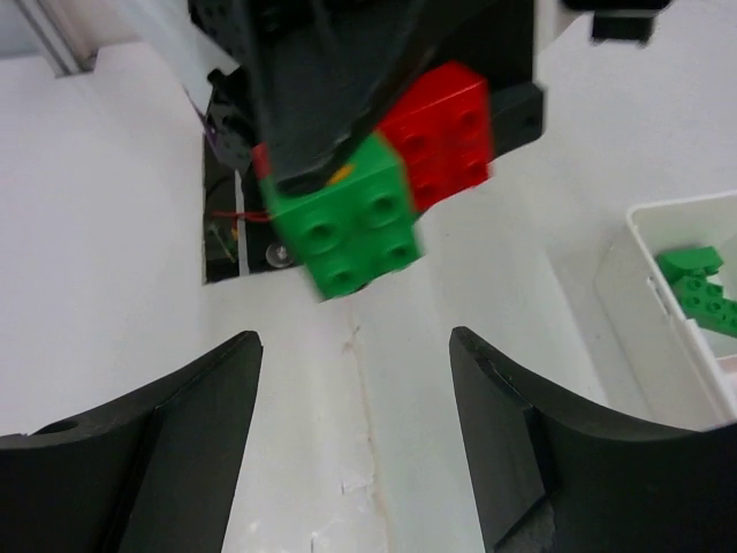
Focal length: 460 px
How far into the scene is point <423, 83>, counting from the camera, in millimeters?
129 mm.
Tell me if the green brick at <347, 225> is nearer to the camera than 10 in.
Yes.
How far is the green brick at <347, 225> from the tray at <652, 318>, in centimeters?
31.1 cm.
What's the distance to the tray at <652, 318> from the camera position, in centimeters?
33.2 cm.
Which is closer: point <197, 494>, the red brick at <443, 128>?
Point <197, 494>.
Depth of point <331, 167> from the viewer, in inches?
4.1 in.
